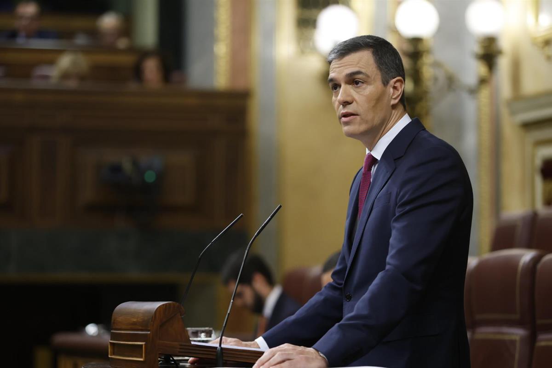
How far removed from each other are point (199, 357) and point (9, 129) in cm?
982

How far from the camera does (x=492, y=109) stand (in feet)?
42.6

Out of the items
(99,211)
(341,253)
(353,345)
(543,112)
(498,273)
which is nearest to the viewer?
(353,345)

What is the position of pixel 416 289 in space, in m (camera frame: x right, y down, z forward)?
(0.29, 0.22, 3.80)

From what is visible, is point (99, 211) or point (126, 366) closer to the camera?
point (126, 366)

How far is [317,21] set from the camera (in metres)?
14.0

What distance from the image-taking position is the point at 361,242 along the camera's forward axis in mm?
4148

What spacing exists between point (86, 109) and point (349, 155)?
2.35 metres

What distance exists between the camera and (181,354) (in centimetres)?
383

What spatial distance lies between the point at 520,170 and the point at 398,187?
8.12 m

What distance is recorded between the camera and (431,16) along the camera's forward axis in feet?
36.7

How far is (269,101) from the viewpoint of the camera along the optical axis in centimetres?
1489

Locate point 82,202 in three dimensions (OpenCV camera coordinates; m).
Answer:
(-1.43, 0.14, 13.56)

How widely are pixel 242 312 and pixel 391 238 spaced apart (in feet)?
34.3

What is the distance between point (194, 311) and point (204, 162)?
1.34m

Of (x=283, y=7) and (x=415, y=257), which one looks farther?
(x=283, y=7)

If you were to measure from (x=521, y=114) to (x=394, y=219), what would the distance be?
8.04m

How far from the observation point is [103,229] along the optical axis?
13.5m

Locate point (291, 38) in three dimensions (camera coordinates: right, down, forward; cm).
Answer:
(13, -118, 1497)

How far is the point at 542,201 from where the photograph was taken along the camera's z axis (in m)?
11.3

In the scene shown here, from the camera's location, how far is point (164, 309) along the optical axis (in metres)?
3.78

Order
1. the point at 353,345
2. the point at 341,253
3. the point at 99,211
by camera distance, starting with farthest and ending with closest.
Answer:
the point at 99,211, the point at 341,253, the point at 353,345

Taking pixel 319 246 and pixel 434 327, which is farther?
pixel 319 246
